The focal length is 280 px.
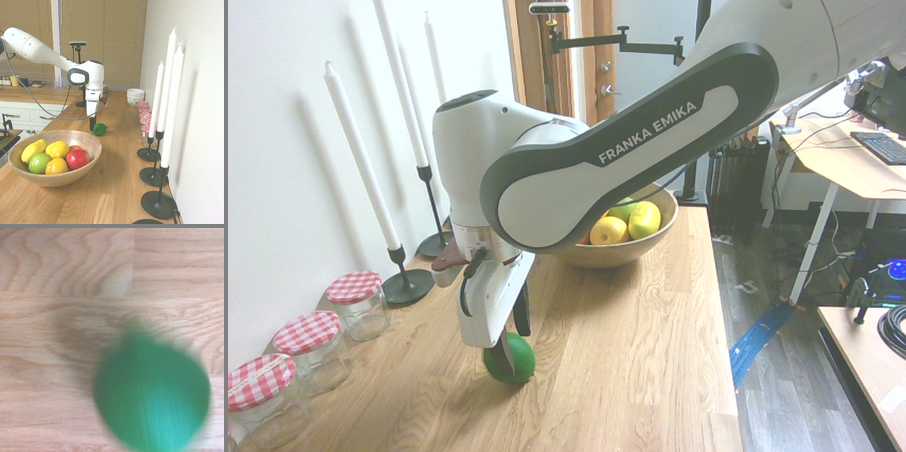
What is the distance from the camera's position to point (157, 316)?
0.189 metres

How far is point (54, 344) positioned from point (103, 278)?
5.6 centimetres

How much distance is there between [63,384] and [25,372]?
2.7 centimetres

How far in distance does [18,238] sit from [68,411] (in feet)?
0.402

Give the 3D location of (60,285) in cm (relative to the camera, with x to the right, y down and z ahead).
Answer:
(-3.5, -3.7, 19.1)

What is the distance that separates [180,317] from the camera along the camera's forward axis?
7.44 inches

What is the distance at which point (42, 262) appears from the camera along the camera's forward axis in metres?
0.191

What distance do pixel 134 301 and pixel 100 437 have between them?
94 mm

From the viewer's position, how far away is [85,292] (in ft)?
0.622

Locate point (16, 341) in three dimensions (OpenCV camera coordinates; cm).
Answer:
(-6.5, 0.1, 19.2)

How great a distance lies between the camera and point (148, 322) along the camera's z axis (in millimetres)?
189

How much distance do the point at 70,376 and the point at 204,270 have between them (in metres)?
0.114

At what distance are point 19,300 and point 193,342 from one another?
4.74 inches

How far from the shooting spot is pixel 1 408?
0.192 meters

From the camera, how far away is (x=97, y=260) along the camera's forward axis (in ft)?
0.622

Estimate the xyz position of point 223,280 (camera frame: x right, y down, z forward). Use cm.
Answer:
(7.3, -3.9, 18.9)

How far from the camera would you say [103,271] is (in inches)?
7.46

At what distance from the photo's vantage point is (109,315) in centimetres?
18.9
